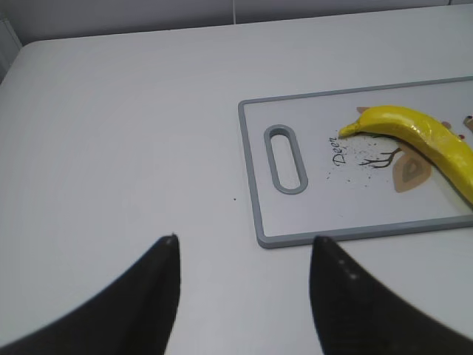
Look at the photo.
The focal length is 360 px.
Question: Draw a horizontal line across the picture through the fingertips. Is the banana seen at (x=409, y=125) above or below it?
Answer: Above

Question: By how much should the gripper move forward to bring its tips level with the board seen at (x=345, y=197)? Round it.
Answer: Approximately 10 in

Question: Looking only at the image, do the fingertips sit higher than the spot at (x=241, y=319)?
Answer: Yes

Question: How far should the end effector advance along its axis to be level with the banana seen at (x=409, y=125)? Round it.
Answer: Approximately 12 in

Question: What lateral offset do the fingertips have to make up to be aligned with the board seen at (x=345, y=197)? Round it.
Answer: 4 in right

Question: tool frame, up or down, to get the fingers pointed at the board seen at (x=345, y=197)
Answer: Down

